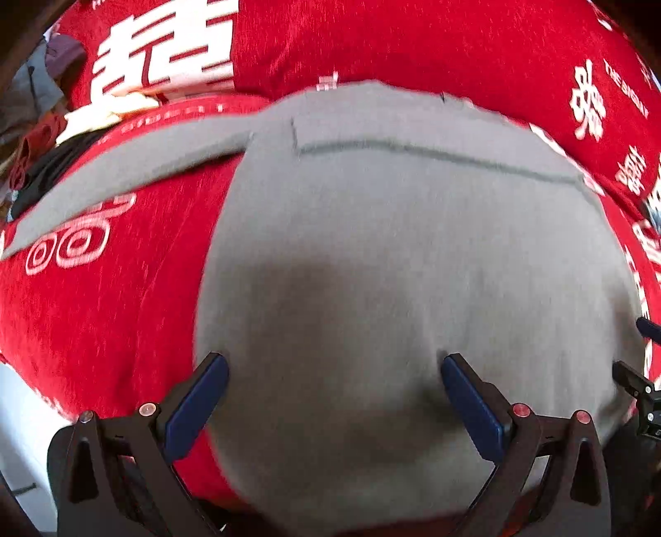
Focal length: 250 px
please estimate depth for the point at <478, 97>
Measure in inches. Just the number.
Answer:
12.4
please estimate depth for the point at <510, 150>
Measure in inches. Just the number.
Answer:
7.7
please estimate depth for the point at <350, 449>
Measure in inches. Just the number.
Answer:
3.7
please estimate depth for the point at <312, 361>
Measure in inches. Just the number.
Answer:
4.3
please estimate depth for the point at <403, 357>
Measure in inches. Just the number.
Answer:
4.3
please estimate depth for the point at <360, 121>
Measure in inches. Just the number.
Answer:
7.4
